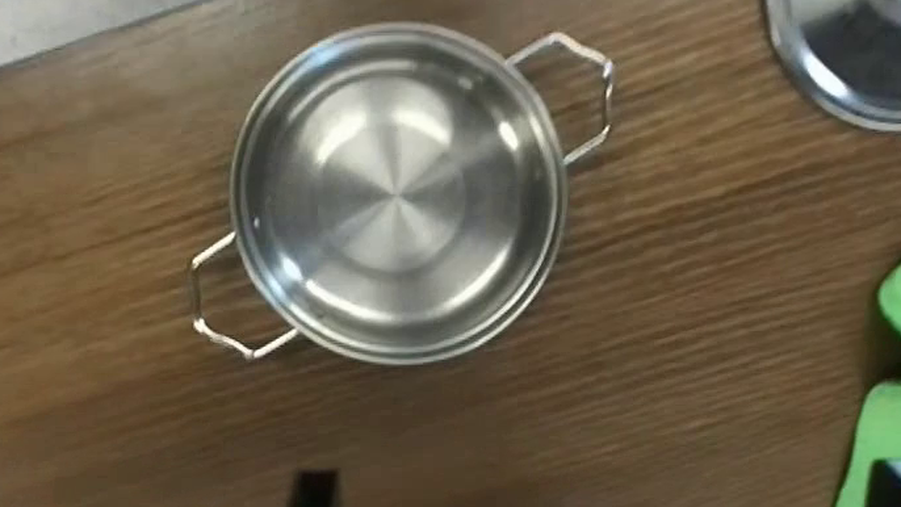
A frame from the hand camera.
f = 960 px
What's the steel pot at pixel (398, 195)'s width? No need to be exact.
10 cm

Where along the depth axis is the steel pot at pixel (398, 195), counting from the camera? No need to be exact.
31 cm

